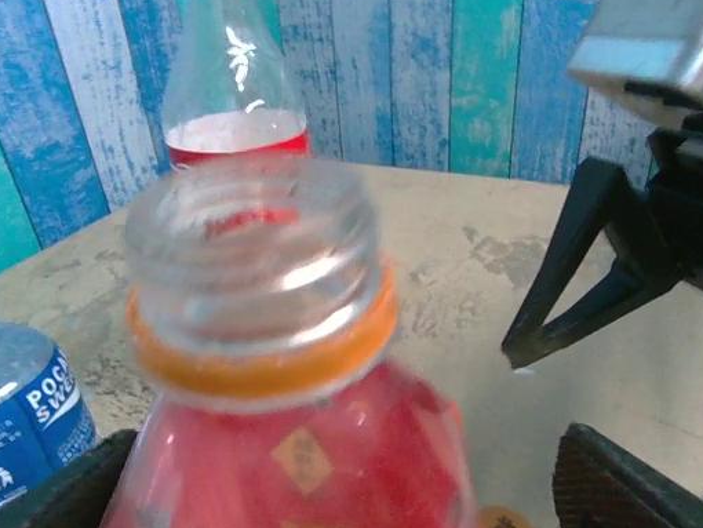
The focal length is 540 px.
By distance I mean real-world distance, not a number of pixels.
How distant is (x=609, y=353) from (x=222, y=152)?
0.285 m

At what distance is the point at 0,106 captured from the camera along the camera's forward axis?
50.0 cm

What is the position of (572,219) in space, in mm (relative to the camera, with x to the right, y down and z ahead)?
(81, -16, 197)

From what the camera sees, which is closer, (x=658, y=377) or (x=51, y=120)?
(x=658, y=377)

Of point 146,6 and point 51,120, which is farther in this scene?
point 146,6

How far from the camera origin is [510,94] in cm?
65.8

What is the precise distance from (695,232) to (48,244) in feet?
1.892

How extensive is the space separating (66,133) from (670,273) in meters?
0.573

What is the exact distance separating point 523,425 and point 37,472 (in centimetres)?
24.5

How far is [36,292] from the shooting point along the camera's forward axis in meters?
0.466

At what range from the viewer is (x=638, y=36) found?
0.417ft

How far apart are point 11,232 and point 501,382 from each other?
18.84 inches

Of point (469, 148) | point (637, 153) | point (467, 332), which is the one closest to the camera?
point (467, 332)

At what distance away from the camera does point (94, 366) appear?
14.75 inches

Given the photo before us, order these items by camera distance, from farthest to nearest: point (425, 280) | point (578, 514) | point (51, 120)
point (51, 120) → point (425, 280) → point (578, 514)

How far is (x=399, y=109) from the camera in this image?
72.9 centimetres

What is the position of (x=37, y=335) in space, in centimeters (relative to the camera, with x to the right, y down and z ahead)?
(-12.1, 2.8, 20.5)

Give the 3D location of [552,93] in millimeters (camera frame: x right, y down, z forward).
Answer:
(237, -202, 638)

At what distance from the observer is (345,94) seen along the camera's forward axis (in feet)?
2.466

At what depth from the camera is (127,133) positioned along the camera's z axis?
64.1cm

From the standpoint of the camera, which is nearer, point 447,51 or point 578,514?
point 578,514

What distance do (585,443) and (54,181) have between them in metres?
0.602

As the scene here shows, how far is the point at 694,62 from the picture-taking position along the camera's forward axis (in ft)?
0.374
